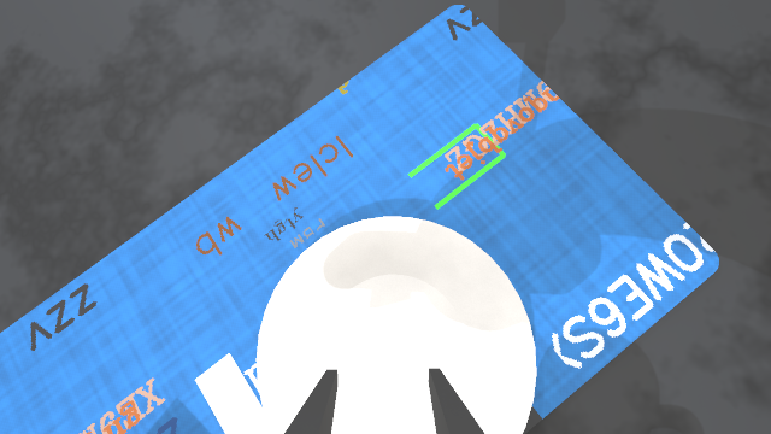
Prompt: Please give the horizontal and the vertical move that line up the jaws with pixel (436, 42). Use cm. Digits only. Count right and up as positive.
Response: 4.1, 19.0

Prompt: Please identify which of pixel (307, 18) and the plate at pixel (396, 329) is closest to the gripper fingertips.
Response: plate

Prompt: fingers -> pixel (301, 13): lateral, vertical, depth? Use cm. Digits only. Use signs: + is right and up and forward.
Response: -6.5, 21.8, 15.0

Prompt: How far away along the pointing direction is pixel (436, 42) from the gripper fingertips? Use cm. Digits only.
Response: 12.6

